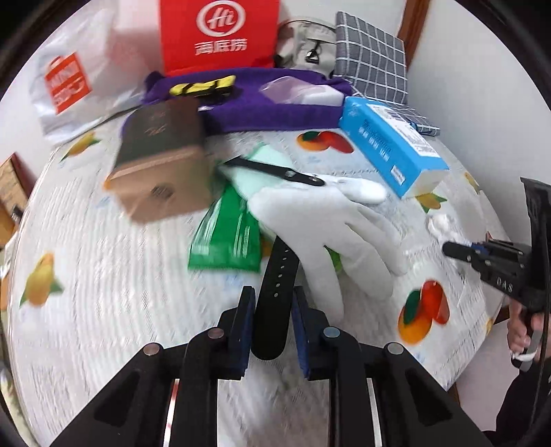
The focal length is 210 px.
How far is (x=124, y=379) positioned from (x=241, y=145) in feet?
0.816

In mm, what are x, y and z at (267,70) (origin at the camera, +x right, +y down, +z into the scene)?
(-10, -350, 338)

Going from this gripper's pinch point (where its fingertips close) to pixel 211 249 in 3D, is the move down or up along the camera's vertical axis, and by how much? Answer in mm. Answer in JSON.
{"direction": "up", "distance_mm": 27}

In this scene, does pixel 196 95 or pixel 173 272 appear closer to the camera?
pixel 173 272

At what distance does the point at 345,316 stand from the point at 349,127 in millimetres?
258

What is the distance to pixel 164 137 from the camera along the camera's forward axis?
0.139m

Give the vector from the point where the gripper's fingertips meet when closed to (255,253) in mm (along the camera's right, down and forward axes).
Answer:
(-12, -24, 23)

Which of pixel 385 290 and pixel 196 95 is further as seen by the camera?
pixel 196 95

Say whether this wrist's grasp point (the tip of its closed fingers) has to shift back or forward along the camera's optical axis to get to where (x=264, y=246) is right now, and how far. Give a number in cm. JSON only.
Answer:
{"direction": "forward", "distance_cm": 3.5}

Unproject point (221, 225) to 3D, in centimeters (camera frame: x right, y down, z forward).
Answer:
(-3.9, -1.0, 16.0)

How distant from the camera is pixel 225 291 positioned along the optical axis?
14.8 centimetres

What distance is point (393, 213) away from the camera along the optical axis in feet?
0.689

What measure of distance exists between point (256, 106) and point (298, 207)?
0.577 feet

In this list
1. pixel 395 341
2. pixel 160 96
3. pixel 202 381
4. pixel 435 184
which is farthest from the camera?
pixel 160 96

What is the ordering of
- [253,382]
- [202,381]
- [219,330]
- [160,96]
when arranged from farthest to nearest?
[160,96], [253,382], [219,330], [202,381]

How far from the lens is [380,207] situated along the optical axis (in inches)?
8.29

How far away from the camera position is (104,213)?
0.170m

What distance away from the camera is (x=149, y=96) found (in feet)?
0.786

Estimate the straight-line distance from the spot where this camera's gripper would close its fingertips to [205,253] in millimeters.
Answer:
57

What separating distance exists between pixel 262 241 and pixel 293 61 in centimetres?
45.0

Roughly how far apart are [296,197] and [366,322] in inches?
4.38

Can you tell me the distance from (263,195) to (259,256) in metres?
0.045

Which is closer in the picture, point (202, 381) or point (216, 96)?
point (202, 381)

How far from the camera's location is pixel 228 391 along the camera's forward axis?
11.3 centimetres

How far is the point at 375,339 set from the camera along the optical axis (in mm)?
140

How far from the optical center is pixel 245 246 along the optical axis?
0.153 meters

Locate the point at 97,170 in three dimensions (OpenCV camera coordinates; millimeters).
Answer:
(-233, -92, 199)
